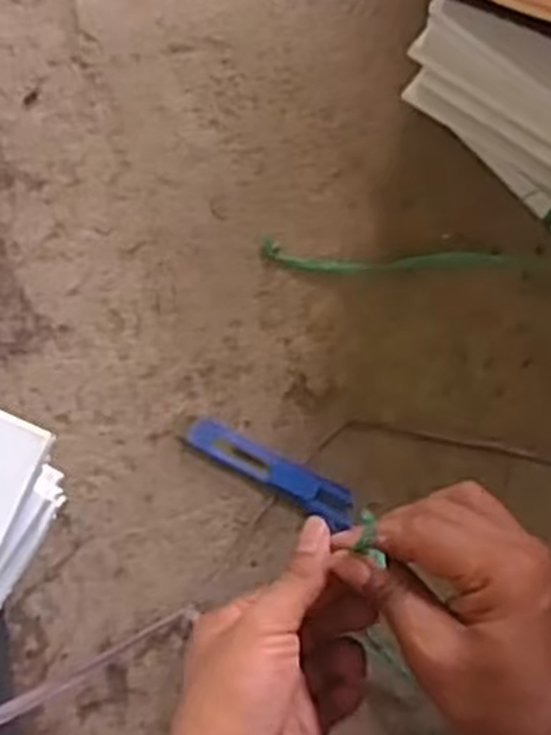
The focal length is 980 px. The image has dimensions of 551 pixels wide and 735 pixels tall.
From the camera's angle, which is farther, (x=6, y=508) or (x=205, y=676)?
(x=6, y=508)

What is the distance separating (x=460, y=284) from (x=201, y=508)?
24.7 cm

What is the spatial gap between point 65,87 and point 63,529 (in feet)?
1.093

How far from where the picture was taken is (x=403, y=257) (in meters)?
0.725

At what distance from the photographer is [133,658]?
0.658 metres

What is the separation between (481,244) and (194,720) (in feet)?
1.414

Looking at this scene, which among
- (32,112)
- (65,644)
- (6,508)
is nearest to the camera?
(6,508)

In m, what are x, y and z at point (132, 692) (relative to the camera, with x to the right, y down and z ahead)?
(-0.094, 0.211, 0.654)

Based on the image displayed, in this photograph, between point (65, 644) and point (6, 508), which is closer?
point (6, 508)

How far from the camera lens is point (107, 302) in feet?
2.329

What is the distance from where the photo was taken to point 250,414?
695 mm

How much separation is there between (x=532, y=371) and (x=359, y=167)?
195mm

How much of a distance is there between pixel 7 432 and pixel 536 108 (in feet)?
1.311

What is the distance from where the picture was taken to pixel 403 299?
28.11 inches

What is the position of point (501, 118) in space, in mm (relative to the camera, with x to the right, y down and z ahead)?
(156, -173, 669)

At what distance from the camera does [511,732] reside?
16.89 inches

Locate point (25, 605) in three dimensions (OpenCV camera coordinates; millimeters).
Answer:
(-168, 158, 667)

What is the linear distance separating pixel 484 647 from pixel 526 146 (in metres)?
0.377

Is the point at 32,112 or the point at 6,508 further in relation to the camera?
the point at 32,112

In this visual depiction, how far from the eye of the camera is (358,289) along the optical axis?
71.5 centimetres

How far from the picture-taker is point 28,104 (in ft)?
2.421

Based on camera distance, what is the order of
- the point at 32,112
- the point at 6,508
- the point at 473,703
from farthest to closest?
the point at 32,112 → the point at 6,508 → the point at 473,703

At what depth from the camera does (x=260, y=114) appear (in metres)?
0.737
